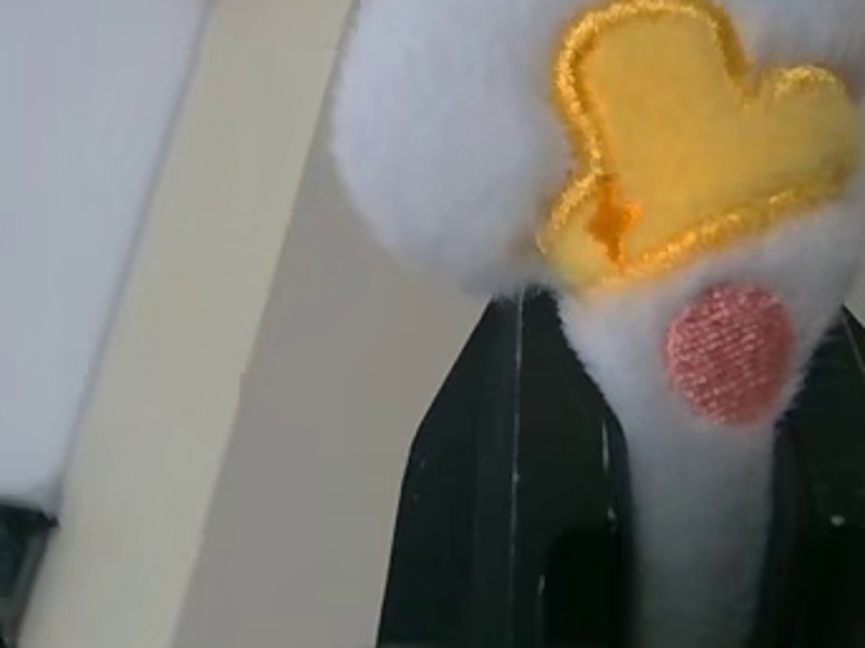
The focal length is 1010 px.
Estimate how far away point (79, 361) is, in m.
0.643
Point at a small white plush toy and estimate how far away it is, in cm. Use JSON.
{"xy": [614, 94], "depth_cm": 6.8}
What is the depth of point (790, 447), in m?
0.062
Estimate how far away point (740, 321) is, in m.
0.064
